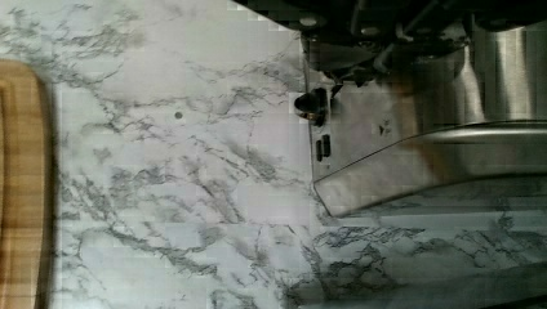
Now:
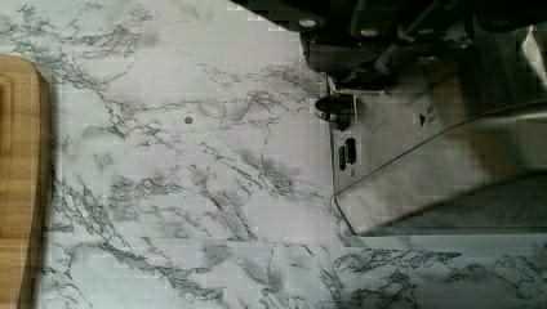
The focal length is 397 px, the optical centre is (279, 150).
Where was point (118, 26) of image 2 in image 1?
[106, 26]
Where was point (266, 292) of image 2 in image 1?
[254, 267]
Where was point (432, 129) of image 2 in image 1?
[389, 138]
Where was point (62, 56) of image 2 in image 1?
[55, 56]
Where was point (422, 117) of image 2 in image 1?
[381, 128]
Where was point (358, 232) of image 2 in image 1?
[333, 214]
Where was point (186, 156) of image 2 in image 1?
[178, 148]
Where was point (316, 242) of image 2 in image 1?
[298, 223]
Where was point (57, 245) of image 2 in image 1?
[66, 231]
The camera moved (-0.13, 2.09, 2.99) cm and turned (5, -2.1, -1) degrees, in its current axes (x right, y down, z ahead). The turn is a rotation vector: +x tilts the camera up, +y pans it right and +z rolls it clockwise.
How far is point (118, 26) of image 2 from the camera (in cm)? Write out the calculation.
In image 1: (106, 26)
Lens distortion: small
Without the rotation = (106, 26) rotated by (-5, 2.1, 1) degrees = (129, 62)
Parallax in y = 62 - 26 = 36 px
Pixels from centre = 62 - 150 = -88 px
Depth = (focal length * move down - pixels from centre * move ahead) / parallax = (397 * 2.09 - (-88) * 2.99) / 36 = (829.73 - (-263.12)) / 36 = 1092.85 / 36 = 30.4 cm
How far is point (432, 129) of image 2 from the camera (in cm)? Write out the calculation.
In image 1: (389, 138)
Lens distortion: small
Without the rotation = (389, 138) rotated by (-5, 2.1, 1) degrees = (405, 175)
Parallax in y = 175 - 129 = 46 px
Pixels from centre = 175 - 150 = 25 px
Depth = (focal length * move down - pixels from centre * move ahead) / parallax = (397 * 2.09 - 25 * 2.99) / 46 = (829.73 - 74.75) / 46 = 754.98 / 46 = 16.4 cm
